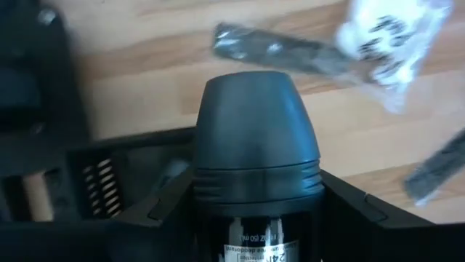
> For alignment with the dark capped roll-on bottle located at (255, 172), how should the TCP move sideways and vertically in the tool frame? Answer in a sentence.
It needs 4 millimeters to the left and 20 millimeters up.
